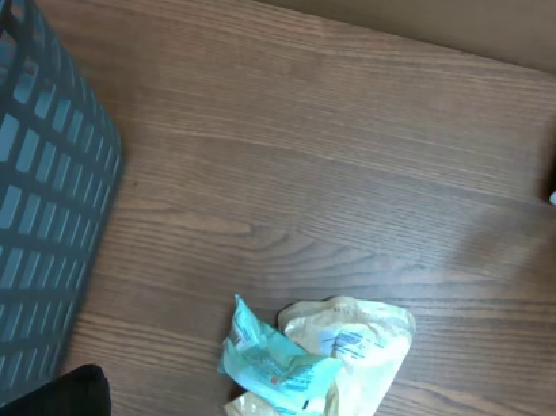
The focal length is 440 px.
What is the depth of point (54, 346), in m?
0.39
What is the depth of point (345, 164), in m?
0.48
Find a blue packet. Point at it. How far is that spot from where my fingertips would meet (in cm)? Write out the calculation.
Where the fingertips would meet: at (331, 391), depth ≈ 9.5 cm
Blue packet: at (289, 376), depth ≈ 37.1 cm
Forward = object depth − fingertip depth = 37.1 − 9.5 = 27.6 cm
Right of the fingertips ≈ -3.8 cm
Down from the fingertips ≈ 8.4 cm
Straight-line distance = √(forward² + right² + down²) = √(27.6² + (-3.8)² + 8.4²) = 29.1 cm
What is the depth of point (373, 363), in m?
0.41
